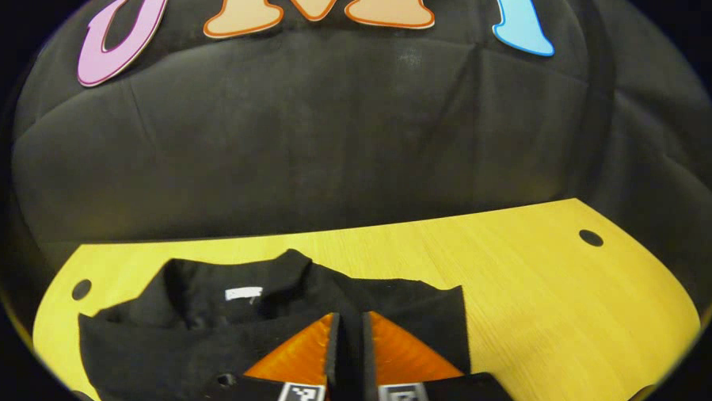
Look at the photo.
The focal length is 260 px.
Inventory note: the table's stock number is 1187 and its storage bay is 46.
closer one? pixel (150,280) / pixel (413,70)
pixel (150,280)
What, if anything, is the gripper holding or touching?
The gripper doesn't seem to be holding anything, though its fingers are over or against the black garment.
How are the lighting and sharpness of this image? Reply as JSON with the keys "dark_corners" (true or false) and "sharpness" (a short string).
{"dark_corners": true, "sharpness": "somewhat soft"}
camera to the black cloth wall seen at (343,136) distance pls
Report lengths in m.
0.344 m
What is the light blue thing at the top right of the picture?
It looks like the lower part of a light blue cut-out letter on the dark backdrop.
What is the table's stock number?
The table's stock number is 1187.
